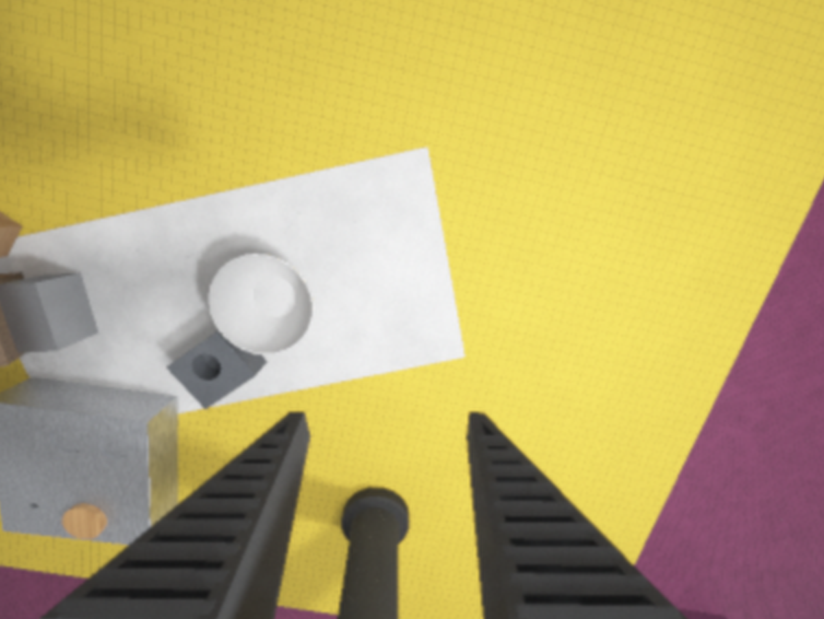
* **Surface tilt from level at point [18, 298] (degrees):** 0 degrees
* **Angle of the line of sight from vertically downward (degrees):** 16 degrees
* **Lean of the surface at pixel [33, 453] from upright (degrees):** 90 degrees
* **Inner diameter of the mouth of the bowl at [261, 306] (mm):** 103 millimeters
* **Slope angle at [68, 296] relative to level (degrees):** 90 degrees
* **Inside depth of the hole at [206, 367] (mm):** 27 millimeters
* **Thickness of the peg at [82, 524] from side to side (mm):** 43 millimeters
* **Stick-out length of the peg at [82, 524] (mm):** 7 millimeters
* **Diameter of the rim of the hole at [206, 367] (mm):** 31 millimeters
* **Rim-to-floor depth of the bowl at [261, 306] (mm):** 40 millimeters
